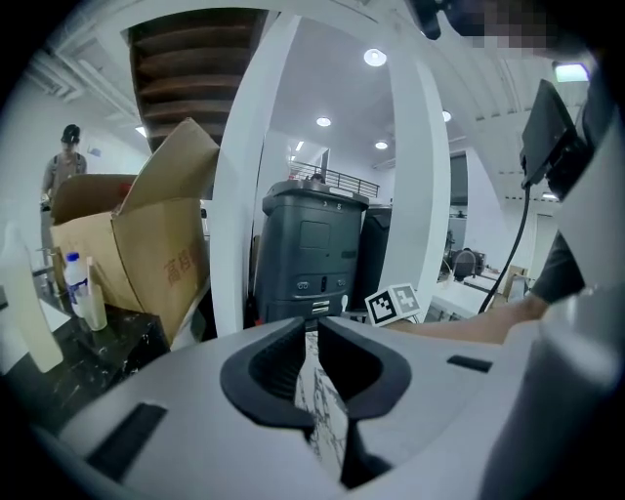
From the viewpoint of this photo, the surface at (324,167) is 20 ft away.
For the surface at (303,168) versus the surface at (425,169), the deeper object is the surface at (303,168).
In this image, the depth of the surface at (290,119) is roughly 14 ft.
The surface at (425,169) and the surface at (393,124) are 20 ft apart.
